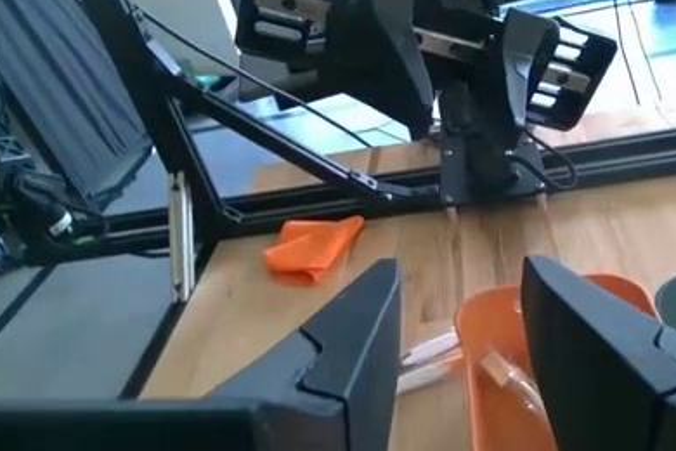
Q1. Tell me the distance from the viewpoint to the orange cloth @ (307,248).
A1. Around 65.4cm

